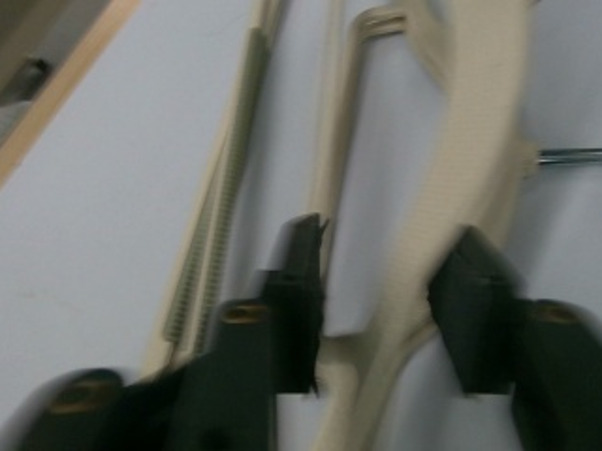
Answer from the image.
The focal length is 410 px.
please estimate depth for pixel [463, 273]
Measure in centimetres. 7.6 centimetres
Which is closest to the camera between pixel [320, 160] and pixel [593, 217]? Pixel [593, 217]
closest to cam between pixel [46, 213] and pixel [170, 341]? Pixel [170, 341]
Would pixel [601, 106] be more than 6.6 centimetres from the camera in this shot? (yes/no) Yes
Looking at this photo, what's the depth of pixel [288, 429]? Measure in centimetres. 12.6 centimetres
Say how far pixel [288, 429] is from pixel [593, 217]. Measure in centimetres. 11.3 centimetres
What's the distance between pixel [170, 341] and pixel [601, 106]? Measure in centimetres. 17.2 centimetres
